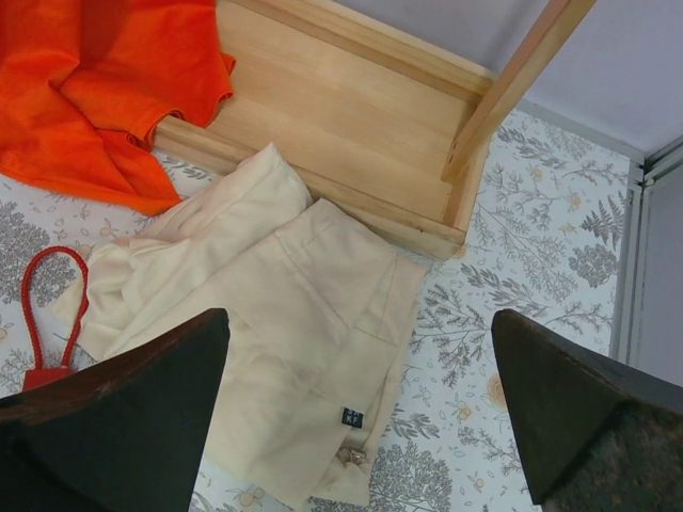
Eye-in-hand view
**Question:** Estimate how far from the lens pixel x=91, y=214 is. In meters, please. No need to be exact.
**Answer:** Roughly 0.45 m from the viewpoint.

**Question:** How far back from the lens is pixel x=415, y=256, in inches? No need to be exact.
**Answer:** Roughly 20 in from the viewpoint.

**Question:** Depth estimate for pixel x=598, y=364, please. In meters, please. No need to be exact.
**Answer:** About 0.09 m from the camera.

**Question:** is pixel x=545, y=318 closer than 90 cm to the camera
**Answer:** Yes

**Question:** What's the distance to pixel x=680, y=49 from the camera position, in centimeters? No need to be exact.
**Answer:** 49 cm or so.

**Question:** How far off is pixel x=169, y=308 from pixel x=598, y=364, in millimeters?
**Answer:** Just about 331 mm.

